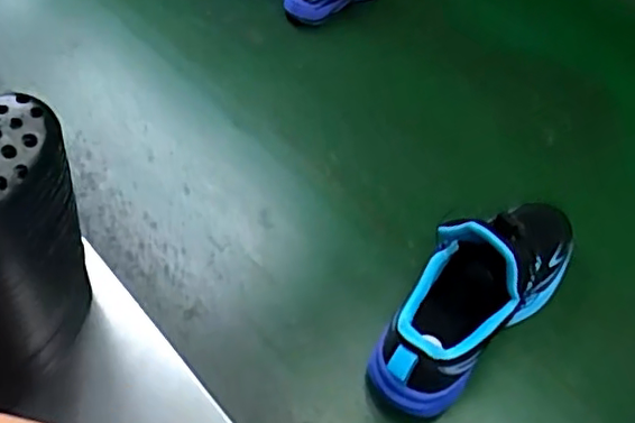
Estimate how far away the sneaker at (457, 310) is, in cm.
58.0
